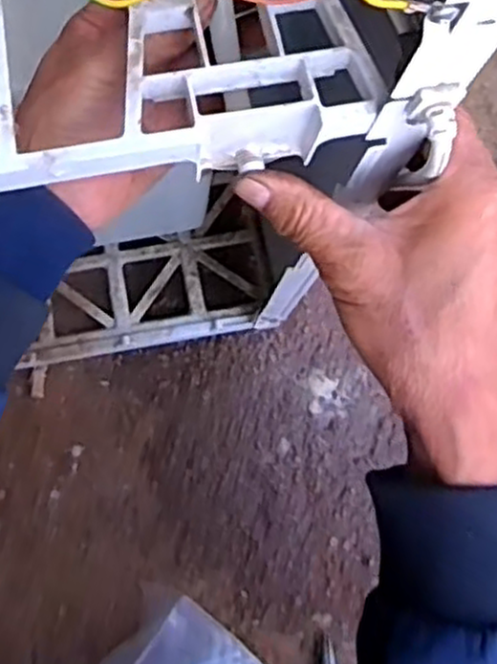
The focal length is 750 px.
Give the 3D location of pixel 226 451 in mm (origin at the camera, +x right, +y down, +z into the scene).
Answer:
(-24, 109, 765)

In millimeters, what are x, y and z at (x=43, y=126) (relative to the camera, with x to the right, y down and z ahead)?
(-89, -88, 310)

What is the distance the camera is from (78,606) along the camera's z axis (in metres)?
0.73

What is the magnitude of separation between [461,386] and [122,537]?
0.52 m

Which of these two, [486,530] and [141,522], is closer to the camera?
[486,530]

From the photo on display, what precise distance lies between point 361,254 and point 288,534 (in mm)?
502

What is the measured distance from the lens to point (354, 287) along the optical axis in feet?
1.01

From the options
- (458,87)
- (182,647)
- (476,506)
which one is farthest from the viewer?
(182,647)

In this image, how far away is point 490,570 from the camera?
0.29m

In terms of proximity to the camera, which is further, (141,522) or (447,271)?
(141,522)

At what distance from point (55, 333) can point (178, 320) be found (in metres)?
0.12

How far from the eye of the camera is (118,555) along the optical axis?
74.3cm

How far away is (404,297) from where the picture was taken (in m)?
0.30

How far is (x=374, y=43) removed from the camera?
29.4 centimetres

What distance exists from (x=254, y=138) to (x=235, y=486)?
1.641 ft

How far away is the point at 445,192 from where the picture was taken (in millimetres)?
299

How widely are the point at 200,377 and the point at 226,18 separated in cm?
48.0

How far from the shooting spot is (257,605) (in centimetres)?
75.1

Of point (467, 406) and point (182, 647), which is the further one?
point (182, 647)

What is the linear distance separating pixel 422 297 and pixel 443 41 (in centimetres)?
10.1

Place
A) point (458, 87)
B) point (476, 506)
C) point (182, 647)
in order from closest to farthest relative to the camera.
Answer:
point (458, 87), point (476, 506), point (182, 647)

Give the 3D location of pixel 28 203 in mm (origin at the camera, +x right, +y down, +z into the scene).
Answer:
(-98, -57, 323)

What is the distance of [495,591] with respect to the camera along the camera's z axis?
0.962 ft
